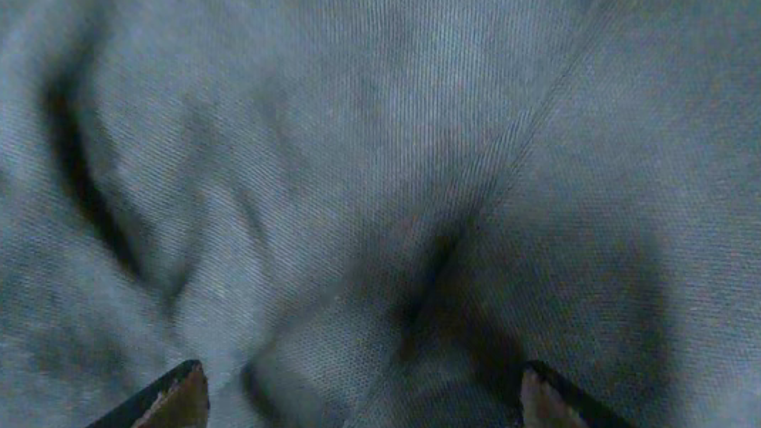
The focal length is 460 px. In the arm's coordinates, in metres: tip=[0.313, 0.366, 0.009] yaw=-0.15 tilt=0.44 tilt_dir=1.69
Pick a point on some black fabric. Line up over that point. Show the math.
Black fabric: at (359, 181)
Where the gripper would land: (370, 362)
Offset right in the picture ≈ -0.003 m
Offset up in the picture ≈ 0.042 m
Picture right, in the arm's axes = (cos(yaw), sin(yaw)) = (cos(-0.15), sin(-0.15)) = (0.989, -0.149)
Picture up, in the arm's axes = (-sin(yaw), cos(yaw)) = (0.149, 0.989)
Move = offset right × picture right + offset up × picture up = -0.003 × (0.989, -0.149) + 0.042 × (0.149, 0.989) = (0.003, 0.042) m
Goal = tip + move = (0.313, 0.366) + (0.003, 0.042) = (0.316, 0.408) m
Distance to move = √(0.003² + 0.042²) = 0.042 m
Lined up before the move (within 0.02 m)? 0.042 ≥ 0.02, so no
